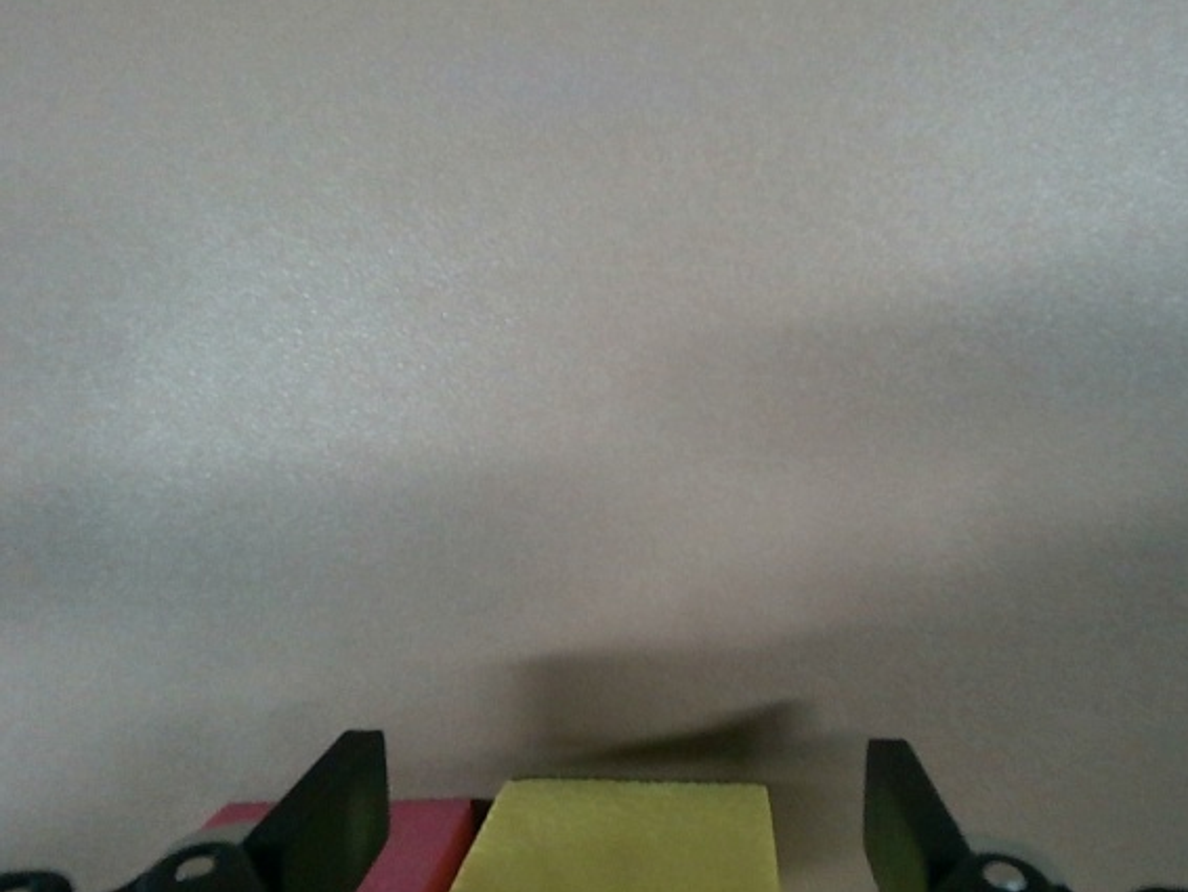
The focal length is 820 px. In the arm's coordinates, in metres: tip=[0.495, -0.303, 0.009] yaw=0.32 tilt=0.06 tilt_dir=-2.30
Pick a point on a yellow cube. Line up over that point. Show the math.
Yellow cube: at (611, 874)
Where the gripper would land: (635, 744)
Gap right in the picture ≈ -0.002 m
Gap up in the picture ≈ -0.011 m
Picture right, in the arm's axes = (cos(yaw), sin(yaw)) = (cos(0.32), sin(0.32)) = (0.949, 0.315)
Picture up, in the arm's axes = (-sin(yaw), cos(yaw)) = (-0.315, 0.949)
Move = gap right × picture right + gap up × picture up = -0.002 × (0.949, 0.315) + (-0.011) × (-0.315, 0.949) = (0.002, -0.011) m
Target = tip + move = (0.495, -0.303) + (0.002, -0.011) = (0.497, -0.314) m
Length of the move = √(0.002² + (-0.011)²) = 0.011 m
Already lined up (within 0.02 m)? 0.011 < 0.02, so yes
